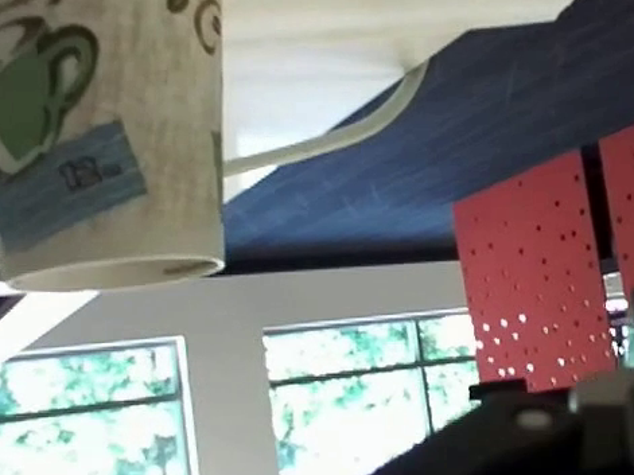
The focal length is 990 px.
If I drew a straight line from the surface at x=178, y=222 to the surface at x=586, y=194, how long would it be? Measure in meters. Digits only.
Answer: 4.28
If I drew a straight line from the surface at x=545, y=263 to the surface at x=172, y=310, how long would it be? Measure in meters. Digits only.
Answer: 2.62
If I drew a straight line from the surface at x=454, y=393 to the surface at x=557, y=279, how long would it be? Measure in meters. Digits only.
Answer: 2.62
Which of the surface at x=424, y=380 and the surface at x=586, y=194 is the camera farther from?
Answer: surface at x=424, y=380
